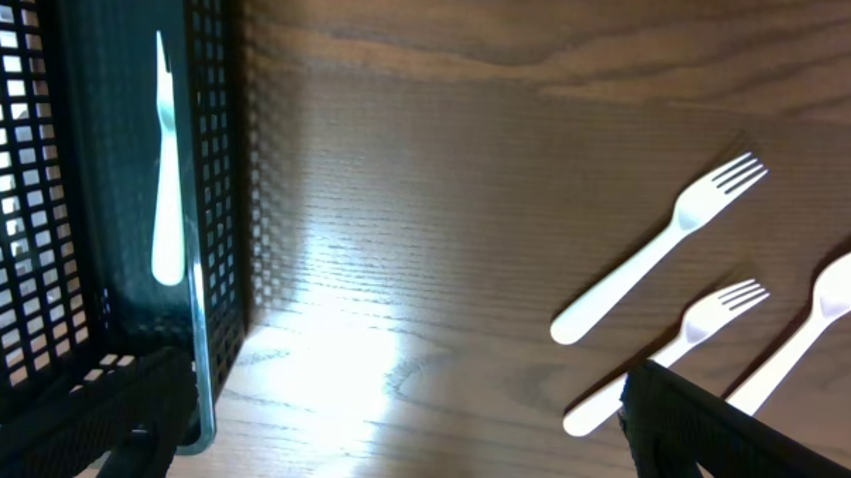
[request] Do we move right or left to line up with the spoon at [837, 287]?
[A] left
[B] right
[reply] B
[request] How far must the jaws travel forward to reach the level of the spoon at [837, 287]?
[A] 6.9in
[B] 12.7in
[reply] A
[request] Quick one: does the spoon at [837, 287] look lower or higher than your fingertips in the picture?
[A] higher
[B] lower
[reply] A
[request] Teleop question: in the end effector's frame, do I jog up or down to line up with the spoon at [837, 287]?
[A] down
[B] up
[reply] A
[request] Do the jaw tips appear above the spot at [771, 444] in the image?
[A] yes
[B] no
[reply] A
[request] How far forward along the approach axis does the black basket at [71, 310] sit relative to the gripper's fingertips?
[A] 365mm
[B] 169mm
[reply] B
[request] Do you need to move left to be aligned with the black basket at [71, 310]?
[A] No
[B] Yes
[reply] B
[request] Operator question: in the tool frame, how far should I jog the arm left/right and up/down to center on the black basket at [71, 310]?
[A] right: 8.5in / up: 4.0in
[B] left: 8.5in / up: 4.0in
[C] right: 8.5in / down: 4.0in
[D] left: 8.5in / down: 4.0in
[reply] D
